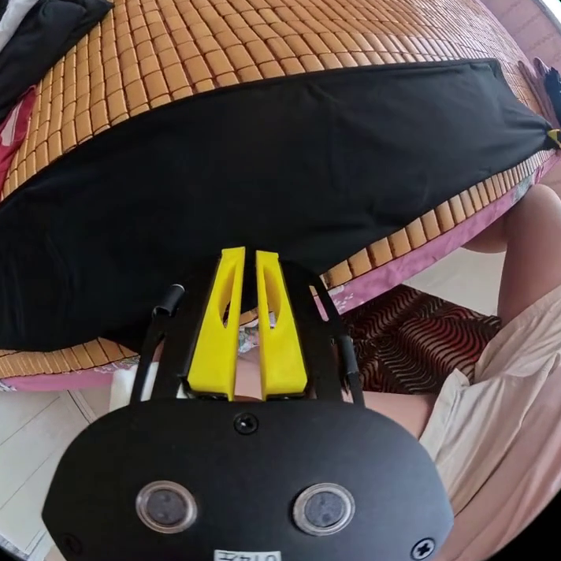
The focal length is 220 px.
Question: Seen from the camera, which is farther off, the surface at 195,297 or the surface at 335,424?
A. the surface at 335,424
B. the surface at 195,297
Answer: B.

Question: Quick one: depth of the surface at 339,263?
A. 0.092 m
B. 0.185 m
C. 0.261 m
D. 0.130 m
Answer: B.

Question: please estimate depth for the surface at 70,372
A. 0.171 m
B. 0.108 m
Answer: A.

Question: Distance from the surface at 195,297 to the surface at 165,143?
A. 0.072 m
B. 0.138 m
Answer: B.

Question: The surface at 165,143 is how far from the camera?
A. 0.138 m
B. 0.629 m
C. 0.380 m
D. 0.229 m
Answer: A.

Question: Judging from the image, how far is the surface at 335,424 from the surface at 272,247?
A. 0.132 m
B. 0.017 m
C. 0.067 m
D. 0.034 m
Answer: A.

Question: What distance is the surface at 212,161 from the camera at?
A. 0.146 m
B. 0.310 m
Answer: A.

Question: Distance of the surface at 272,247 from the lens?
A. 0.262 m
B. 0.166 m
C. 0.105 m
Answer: B.

